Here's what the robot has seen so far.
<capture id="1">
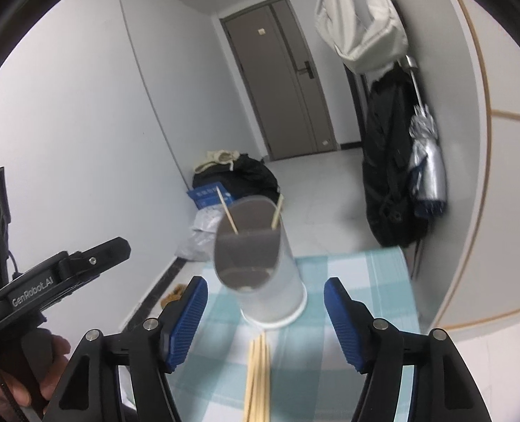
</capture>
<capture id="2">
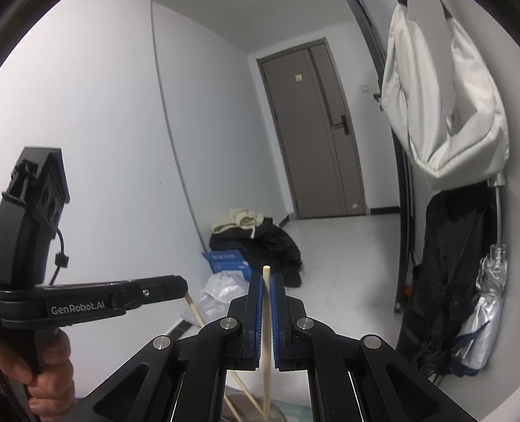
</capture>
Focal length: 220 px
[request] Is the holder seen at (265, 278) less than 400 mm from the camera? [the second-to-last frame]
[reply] yes
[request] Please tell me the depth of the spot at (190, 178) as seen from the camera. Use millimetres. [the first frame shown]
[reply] about 1490 mm
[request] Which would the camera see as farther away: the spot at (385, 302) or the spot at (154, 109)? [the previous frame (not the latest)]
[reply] the spot at (154, 109)
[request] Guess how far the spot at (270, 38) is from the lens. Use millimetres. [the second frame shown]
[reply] about 1893 mm
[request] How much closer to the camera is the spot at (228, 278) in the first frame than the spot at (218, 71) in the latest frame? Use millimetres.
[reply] 1357 mm
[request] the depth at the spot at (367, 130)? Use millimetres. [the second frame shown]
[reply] about 1890 mm
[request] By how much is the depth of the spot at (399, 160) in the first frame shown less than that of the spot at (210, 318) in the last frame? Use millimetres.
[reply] 643 mm
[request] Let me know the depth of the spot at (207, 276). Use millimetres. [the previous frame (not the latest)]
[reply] about 472 mm
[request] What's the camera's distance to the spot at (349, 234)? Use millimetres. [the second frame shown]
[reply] about 1864 mm
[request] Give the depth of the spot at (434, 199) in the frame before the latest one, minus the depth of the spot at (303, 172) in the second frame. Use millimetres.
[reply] -2097 mm
